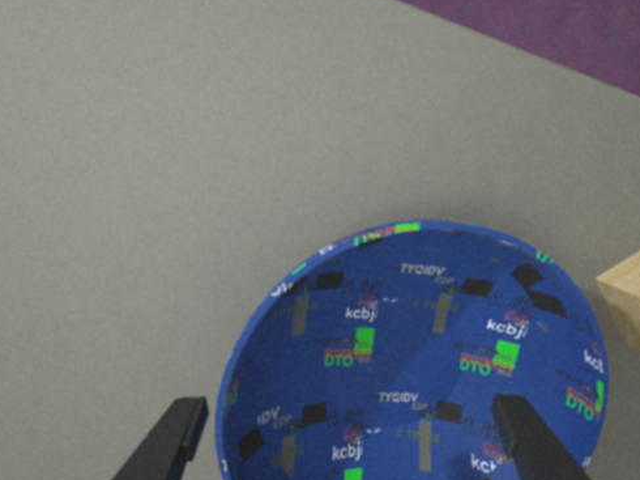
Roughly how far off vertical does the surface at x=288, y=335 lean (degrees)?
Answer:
About 56 deg.
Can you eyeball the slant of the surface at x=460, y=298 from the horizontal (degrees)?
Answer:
About 26 deg.
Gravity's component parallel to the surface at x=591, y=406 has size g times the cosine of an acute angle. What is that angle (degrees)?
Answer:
About 5 deg.
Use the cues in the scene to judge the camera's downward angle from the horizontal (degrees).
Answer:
About 77 deg.
